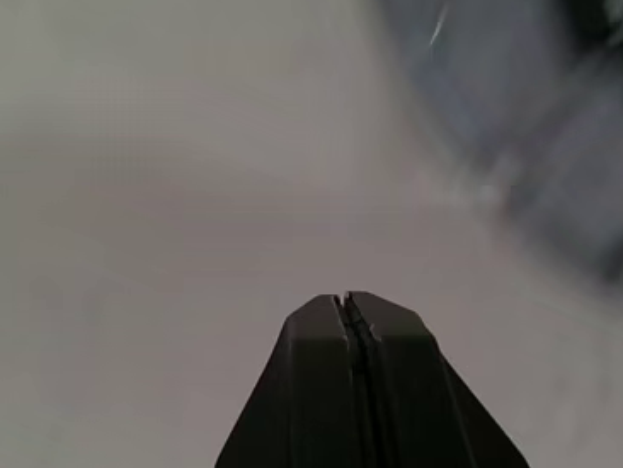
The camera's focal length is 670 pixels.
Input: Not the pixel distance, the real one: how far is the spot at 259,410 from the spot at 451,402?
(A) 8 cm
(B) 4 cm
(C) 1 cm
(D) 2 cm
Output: D
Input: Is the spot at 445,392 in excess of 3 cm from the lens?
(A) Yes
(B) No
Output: A
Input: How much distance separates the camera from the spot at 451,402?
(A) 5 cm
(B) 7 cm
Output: B
